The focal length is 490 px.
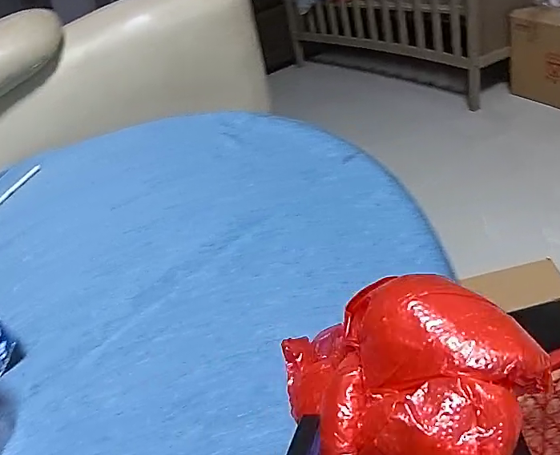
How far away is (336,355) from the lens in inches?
4.46

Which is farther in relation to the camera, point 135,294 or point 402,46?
point 402,46

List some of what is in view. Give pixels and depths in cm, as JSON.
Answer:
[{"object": "blue table", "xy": [164, 250], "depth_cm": 42.6}, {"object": "crumpled red bag", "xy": [425, 394], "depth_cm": 9.0}]

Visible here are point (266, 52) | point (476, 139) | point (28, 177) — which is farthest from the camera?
point (266, 52)

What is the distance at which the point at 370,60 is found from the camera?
2459mm

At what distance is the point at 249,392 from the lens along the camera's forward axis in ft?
0.916

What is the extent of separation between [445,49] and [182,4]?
4.520 ft

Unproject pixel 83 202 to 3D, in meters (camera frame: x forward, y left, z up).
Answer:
(0.568, 0.241, 0.037)

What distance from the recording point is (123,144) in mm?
688

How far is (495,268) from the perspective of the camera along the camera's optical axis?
44.99 inches

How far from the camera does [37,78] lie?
748 millimetres

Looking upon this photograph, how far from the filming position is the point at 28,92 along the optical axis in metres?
0.746

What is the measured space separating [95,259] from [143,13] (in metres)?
0.558

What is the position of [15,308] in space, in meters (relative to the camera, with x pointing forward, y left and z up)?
(0.435, 0.267, -0.066)

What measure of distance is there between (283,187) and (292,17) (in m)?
2.430

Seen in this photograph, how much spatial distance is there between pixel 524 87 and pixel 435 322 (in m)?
2.090

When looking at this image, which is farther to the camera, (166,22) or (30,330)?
(166,22)

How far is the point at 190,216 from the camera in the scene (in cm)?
46.0
